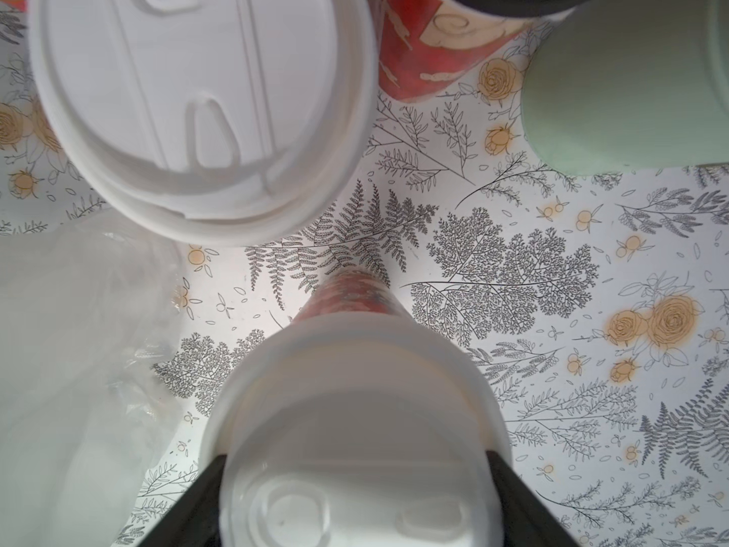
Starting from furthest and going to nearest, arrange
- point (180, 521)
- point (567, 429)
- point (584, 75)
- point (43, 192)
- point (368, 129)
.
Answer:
point (567, 429) > point (43, 192) > point (584, 75) > point (368, 129) > point (180, 521)

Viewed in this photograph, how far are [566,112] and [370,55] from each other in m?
0.191

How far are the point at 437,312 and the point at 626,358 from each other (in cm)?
17.5

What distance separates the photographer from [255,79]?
3.16 inches

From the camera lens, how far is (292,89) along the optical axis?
0.268ft

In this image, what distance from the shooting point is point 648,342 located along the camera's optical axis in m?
0.306

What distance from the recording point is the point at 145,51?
7.7cm

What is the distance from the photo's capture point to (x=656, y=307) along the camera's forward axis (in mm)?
300

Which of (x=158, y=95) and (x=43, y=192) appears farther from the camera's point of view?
(x=43, y=192)

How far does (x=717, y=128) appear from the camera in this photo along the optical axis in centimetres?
15.0

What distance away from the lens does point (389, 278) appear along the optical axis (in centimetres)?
27.9

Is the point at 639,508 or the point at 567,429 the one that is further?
the point at 639,508

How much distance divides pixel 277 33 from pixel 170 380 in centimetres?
28.4

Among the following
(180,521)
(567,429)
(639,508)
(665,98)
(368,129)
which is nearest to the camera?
(180,521)

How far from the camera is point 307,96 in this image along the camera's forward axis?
3.25 inches

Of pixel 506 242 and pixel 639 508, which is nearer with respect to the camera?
pixel 506 242

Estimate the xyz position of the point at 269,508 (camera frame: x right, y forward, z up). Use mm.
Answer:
(-20, 69, -46)

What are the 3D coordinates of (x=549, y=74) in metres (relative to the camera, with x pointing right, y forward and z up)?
(0.121, 0.231, 0.123)

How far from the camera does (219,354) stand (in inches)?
11.03

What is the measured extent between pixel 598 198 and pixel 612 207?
1.4cm

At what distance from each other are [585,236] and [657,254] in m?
0.066

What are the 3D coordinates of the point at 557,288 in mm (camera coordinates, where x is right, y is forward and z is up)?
(161, 290, -12)

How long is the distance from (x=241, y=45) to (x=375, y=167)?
7.42 inches
